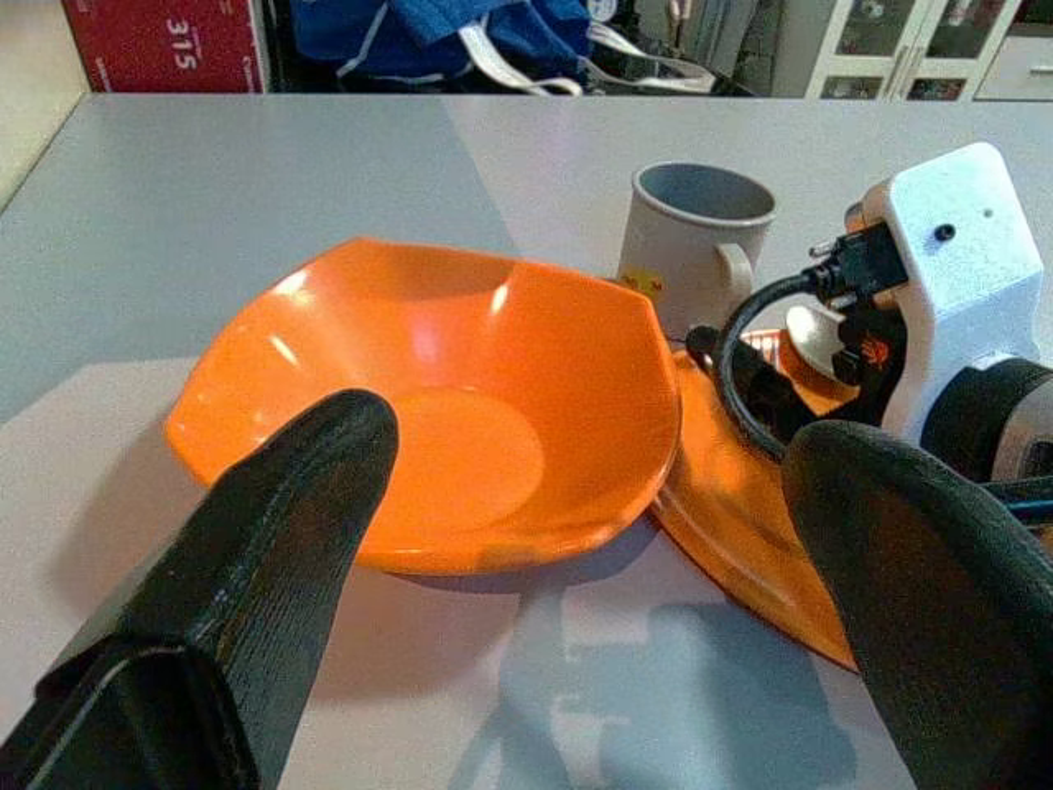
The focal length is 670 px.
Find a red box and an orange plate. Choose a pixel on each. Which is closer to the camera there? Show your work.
Red box: pixel (140, 45), depth ~ 61.5 cm
Orange plate: pixel (524, 374), depth ~ 32.0 cm
Depths: 32.0 < 61.5
Closer to the camera: orange plate
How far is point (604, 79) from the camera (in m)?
0.815
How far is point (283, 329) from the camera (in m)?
0.287
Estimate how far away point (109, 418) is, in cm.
29.6
